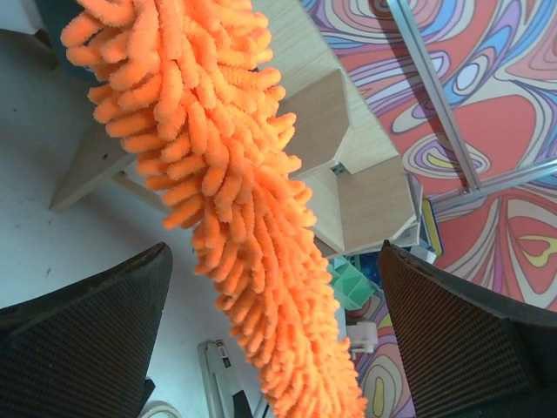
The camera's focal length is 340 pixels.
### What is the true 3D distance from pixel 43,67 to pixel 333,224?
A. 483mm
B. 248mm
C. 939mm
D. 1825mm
A

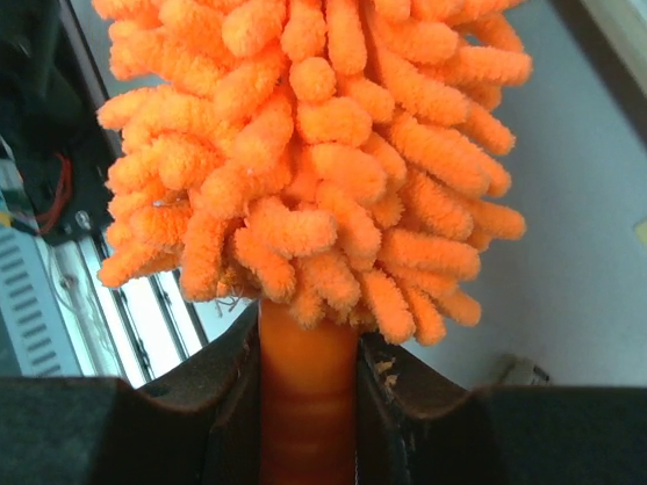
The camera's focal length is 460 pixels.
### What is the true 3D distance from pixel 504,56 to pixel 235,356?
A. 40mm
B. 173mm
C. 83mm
C

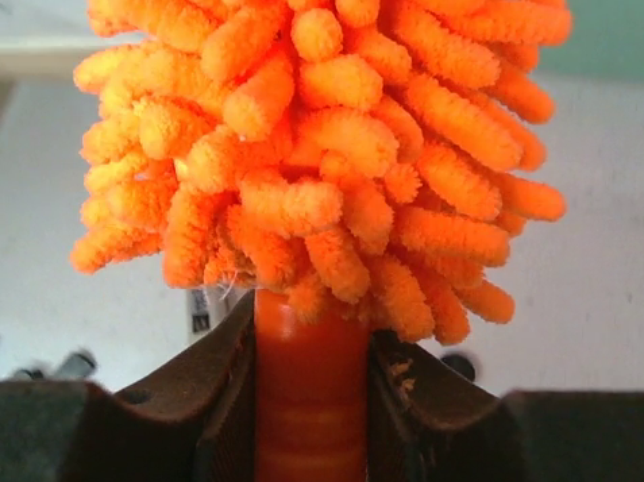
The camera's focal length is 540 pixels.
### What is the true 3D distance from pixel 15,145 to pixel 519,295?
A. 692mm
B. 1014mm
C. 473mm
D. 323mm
C

